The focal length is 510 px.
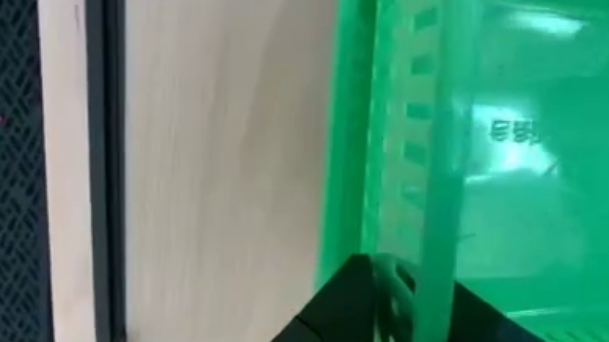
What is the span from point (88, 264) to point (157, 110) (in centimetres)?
8.5

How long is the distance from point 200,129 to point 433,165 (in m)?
0.13

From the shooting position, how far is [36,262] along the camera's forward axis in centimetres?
51.7

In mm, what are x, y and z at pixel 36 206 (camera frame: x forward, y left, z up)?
(506, 258, -35)

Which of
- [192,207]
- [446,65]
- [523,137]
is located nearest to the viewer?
[446,65]

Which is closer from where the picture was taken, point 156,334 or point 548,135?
point 548,135

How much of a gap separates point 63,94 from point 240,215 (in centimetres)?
9.3

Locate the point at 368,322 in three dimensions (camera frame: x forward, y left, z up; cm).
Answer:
(7.2, -0.9, -2.2)

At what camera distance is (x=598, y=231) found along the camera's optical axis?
0.18 m

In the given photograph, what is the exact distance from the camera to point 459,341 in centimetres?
6.6

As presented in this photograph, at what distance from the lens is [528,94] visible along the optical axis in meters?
0.17

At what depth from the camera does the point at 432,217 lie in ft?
0.24

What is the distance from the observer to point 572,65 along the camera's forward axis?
16.5 cm

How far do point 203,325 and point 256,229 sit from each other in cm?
4.4

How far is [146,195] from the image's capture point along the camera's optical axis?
0.19m

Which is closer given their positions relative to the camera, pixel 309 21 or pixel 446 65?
pixel 446 65

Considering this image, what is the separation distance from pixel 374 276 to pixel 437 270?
0.073 feet

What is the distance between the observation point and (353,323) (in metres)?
0.07

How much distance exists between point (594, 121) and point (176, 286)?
0.532ft

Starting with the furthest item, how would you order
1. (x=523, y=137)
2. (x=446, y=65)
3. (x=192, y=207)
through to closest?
(x=192, y=207) > (x=523, y=137) > (x=446, y=65)

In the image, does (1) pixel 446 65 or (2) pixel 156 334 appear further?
(2) pixel 156 334

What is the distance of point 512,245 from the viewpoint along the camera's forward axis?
0.17 meters

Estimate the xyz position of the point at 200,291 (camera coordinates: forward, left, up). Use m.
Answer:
(0.196, 0.040, -0.046)
